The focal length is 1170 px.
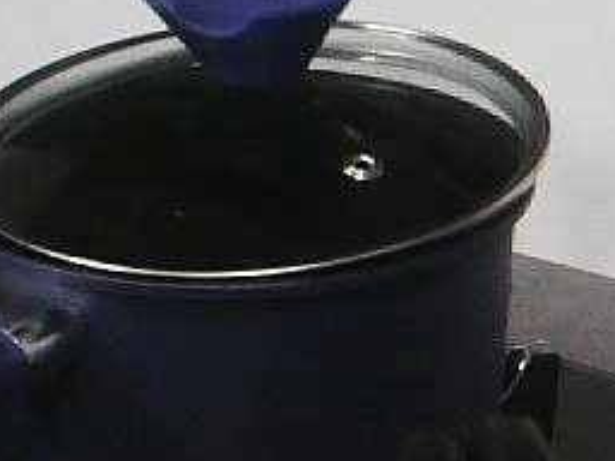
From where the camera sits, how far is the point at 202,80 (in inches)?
14.75

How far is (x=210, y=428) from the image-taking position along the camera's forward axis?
0.962 ft

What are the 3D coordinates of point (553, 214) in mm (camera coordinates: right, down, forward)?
(129, -8, 610)

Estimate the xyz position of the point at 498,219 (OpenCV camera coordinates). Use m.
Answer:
(0.050, -0.003, 0.305)

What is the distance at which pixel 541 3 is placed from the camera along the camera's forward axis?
56.9cm

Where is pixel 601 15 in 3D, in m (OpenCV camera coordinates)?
(0.142, -0.104, 0.554)

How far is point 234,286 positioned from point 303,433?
0.05 meters

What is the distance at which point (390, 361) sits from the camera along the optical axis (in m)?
0.30

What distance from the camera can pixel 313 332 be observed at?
283 mm

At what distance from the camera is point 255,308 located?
0.910ft

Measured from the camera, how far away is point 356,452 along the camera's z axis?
304mm

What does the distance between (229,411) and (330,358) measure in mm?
27

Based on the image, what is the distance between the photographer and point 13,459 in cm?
32.8

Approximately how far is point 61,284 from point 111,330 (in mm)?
15

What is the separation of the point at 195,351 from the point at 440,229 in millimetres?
66

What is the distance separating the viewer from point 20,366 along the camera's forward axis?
28.0cm
